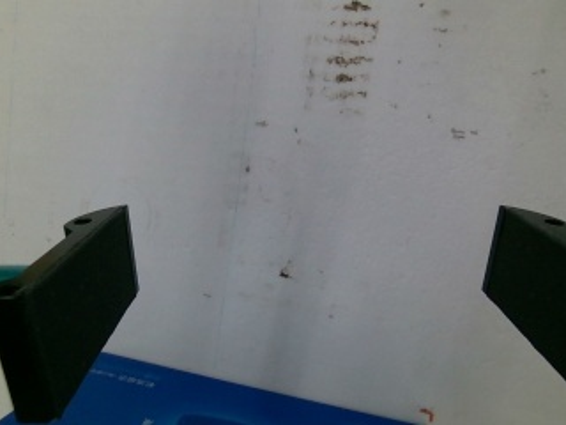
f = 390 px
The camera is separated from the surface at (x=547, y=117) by 236 millimetres.
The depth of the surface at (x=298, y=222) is 260 millimetres.
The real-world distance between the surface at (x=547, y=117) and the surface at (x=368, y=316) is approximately 167 millimetres.
